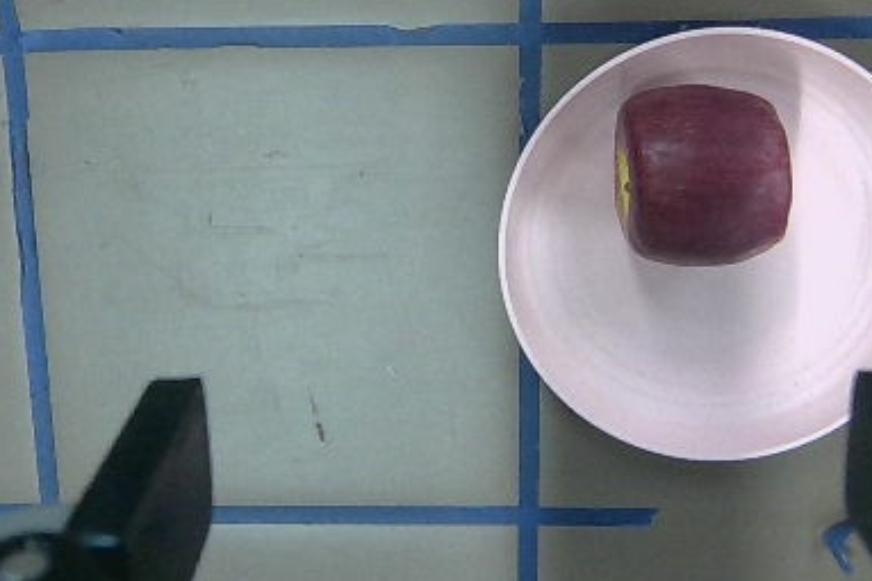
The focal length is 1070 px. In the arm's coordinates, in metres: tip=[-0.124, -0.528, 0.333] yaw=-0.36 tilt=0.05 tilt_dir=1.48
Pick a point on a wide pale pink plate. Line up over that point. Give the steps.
Wide pale pink plate: at (727, 363)
Where the gripper would land: (501, 114)
Offset right in the picture ≈ 0.106 m
Offset up in the picture ≈ -0.120 m
Picture right, in the arm's axes = (cos(yaw), sin(yaw)) = (cos(-0.36), sin(-0.36)) = (0.936, -0.352)
Picture up, in the arm's axes = (-sin(yaw), cos(yaw)) = (0.352, 0.936)
Move = offset right * picture right + offset up * picture up = 0.106 * (0.936, -0.352) + (-0.120) * (0.352, 0.936) = (0.057, -0.150) m
New position = tip + move = (-0.124, -0.528) + (0.057, -0.150) = (-0.067, -0.678) m
Length of the move = sqrt(0.057^2 + (-0.150)^2) = 0.160 m
Lined up before moving (within 0.02 m)? 0.160 >= 0.02, so no
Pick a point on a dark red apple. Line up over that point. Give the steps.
Dark red apple: at (706, 187)
Where the gripper would land: (501, 114)
Offset right in the picture ≈ 0.078 m
Offset up in the picture ≈ -0.020 m
Picture right, in the arm's axes = (cos(yaw), sin(yaw)) = (cos(-0.36), sin(-0.36)) = (0.936, -0.352)
Picture up, in the arm's axes = (-sin(yaw), cos(yaw)) = (0.352, 0.936)
Move = offset right * picture right + offset up * picture up = 0.078 * (0.936, -0.352) + (-0.020) * (0.352, 0.936) = (0.066, -0.046) m
New position = tip + move = (-0.124, -0.528) + (0.066, -0.046) = (-0.058, -0.574) m
Length of the move = sqrt(0.066^2 + (-0.046)^2) = 0.080 m
Lined up before moving (within 0.02 m)? 0.080 >= 0.02, so no
